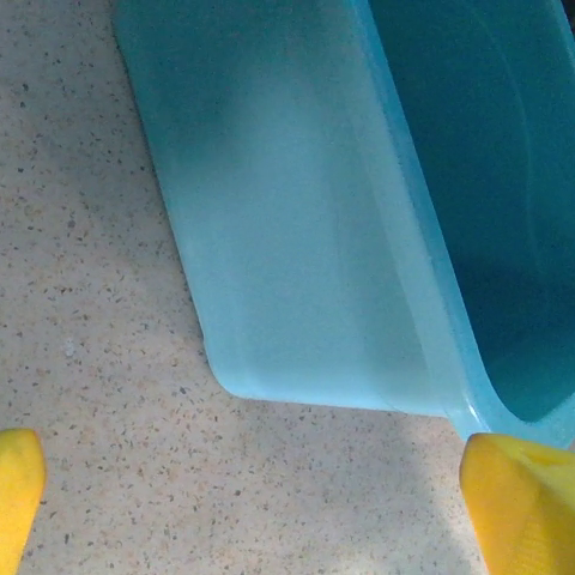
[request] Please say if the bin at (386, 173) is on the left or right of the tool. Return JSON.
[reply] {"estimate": "right"}
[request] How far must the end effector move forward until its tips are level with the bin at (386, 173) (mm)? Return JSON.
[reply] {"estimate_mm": 80}
